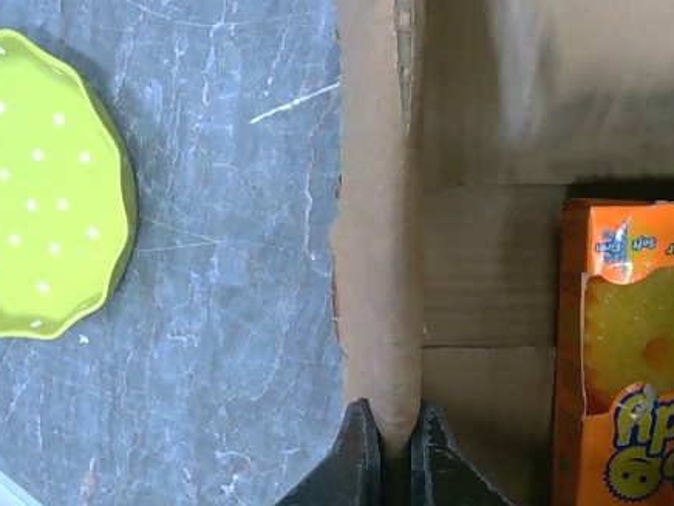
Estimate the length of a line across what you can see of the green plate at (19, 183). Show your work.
Actual span: about 19.2 cm
Edges: (20, 34), (20, 335)
Span in pixels = 335 - 34 = 301 px
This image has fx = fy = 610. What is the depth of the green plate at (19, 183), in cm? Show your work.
Distance from the camera = focal length * actual span / span in pixels = 610 * 19.2 / 301 = 38.9 cm
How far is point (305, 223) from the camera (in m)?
0.362
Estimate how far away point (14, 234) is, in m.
0.414
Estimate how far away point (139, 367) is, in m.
0.421
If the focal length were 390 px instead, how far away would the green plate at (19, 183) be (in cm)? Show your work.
Distance from the camera = focal length * actual span / span in pixels = 390 * 19.2 / 301 = 24.9 cm
